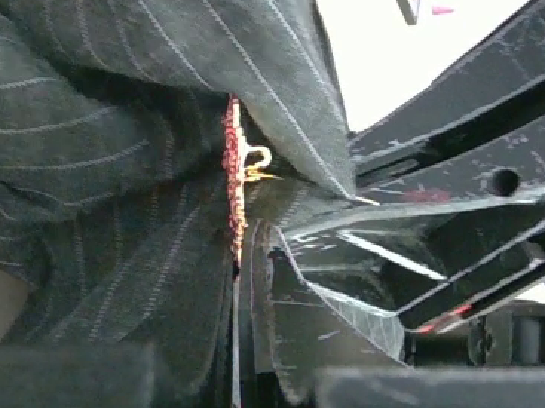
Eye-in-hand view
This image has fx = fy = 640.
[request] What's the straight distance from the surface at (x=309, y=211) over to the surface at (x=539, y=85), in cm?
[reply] about 7.6cm
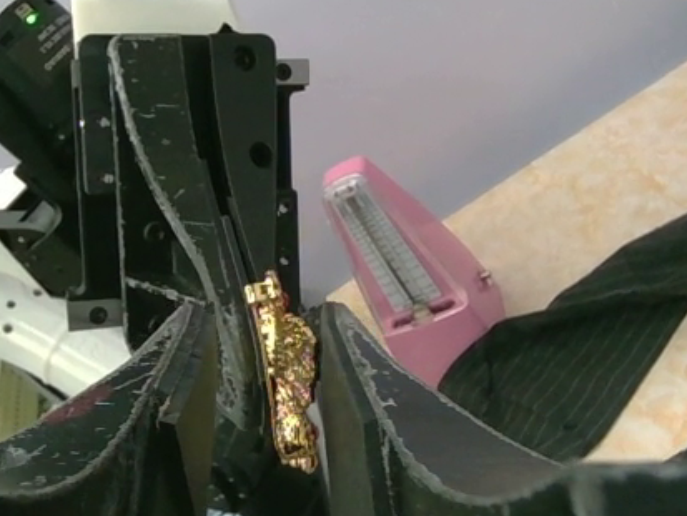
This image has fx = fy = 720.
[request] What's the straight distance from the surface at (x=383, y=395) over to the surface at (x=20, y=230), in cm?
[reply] about 29.9cm
